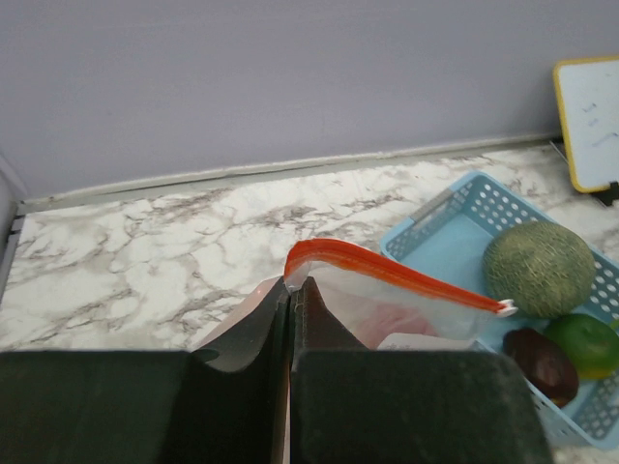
Judging by depth only, is the surface at (456, 215) nearer to the viewer than the surface at (492, 145)?
Yes

Please estimate how far the surface at (456, 215) lies from the surface at (492, 145).
0.211 meters

What's the range from the camera to the surface at (486, 20)?
0.519 meters

